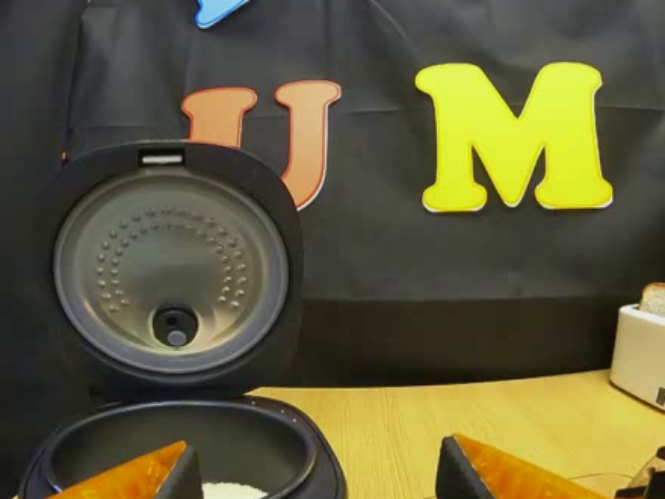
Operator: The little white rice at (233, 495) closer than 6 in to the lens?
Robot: no
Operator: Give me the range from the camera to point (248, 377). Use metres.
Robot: 0.393 m
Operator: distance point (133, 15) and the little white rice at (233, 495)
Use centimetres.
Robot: 103.0 cm
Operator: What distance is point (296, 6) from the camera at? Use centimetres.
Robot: 81.7 cm
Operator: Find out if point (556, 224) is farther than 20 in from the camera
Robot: yes
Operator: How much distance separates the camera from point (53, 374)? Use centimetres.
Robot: 82.8 cm
